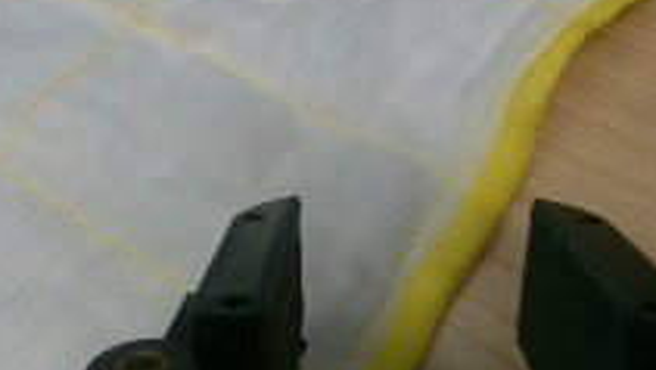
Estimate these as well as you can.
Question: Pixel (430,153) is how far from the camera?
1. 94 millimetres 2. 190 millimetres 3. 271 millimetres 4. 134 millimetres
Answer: 4

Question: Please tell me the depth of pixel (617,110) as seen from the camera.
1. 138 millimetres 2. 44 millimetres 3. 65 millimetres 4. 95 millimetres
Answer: 1

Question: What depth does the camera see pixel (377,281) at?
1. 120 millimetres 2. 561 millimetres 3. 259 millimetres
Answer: 1

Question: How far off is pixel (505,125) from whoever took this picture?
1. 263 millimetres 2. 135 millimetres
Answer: 2

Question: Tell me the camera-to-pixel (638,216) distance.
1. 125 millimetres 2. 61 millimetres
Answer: 1

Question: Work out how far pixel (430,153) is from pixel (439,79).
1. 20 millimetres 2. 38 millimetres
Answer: 1

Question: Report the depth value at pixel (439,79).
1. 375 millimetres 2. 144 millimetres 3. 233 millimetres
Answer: 2

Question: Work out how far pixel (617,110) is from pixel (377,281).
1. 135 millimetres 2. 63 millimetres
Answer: 2

